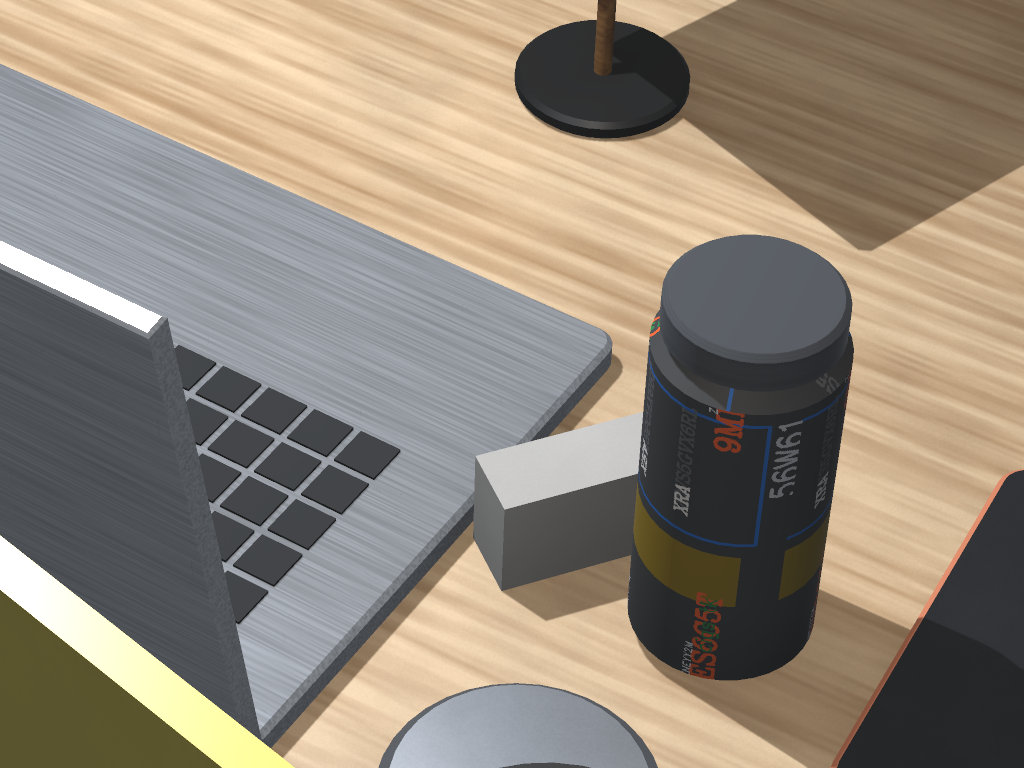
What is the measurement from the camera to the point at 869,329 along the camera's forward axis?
1.06 metres

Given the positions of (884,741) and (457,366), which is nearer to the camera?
(884,741)

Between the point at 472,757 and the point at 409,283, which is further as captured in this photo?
the point at 409,283

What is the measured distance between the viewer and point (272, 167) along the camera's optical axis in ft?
3.65

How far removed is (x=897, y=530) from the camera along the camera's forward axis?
0.99m

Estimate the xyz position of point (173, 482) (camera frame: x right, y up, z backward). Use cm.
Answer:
(-9.0, -2.6, -79.0)

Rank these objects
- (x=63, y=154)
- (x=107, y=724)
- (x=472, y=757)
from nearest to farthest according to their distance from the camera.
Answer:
1. (x=107, y=724)
2. (x=472, y=757)
3. (x=63, y=154)

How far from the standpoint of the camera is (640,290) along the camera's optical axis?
1068 mm

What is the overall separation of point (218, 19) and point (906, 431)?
0.34 meters

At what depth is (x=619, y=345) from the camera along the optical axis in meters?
1.05

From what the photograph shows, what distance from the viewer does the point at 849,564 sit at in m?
0.97

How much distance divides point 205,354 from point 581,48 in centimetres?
22.6

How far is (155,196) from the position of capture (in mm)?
1080

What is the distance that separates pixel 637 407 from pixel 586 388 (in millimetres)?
19

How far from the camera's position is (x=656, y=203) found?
110.3cm

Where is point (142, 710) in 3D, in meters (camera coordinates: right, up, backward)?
(-0.080, -0.071, -0.641)

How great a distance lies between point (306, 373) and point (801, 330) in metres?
0.23
